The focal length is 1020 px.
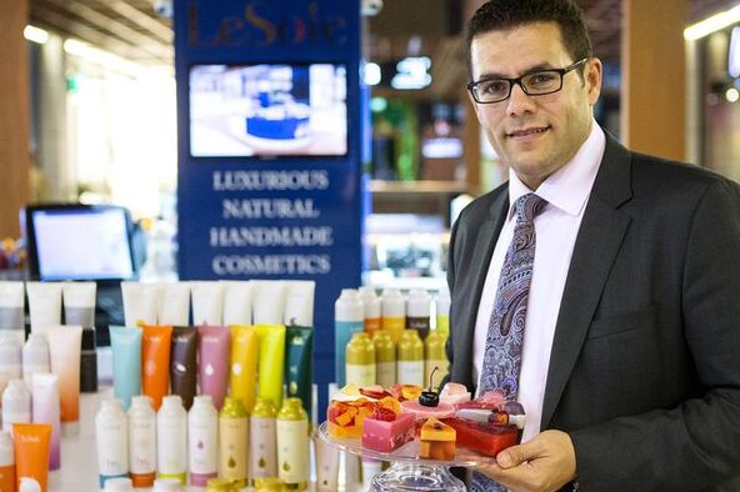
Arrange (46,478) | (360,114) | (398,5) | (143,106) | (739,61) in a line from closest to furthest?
(46,478)
(360,114)
(398,5)
(739,61)
(143,106)

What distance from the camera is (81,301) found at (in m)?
2.74

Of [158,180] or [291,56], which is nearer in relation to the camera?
[291,56]

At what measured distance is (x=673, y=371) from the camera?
5.05 ft

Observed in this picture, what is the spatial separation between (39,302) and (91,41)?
66.1 ft

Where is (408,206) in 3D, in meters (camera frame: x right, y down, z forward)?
(0.61, -0.63, 16.23)

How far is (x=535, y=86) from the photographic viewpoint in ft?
5.12

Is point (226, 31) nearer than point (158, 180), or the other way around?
point (226, 31)

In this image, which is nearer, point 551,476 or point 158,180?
point 551,476

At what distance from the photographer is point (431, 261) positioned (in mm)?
6762

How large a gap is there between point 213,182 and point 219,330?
2496 millimetres

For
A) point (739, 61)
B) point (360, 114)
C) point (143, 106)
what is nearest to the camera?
point (360, 114)

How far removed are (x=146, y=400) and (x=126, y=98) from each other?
26730 millimetres

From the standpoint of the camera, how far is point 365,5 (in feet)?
18.4

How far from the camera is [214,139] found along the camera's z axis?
483 cm

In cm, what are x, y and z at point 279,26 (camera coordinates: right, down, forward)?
(-42, -102, 477)

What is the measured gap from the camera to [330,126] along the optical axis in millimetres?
4768

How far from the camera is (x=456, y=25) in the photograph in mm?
10603

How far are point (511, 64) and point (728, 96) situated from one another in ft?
57.4

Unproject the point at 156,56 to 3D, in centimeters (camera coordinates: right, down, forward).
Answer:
(-520, -462, 2495)

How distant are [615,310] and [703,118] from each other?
18.7 metres

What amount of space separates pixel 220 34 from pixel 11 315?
7.97 feet

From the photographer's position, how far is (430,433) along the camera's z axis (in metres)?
1.53
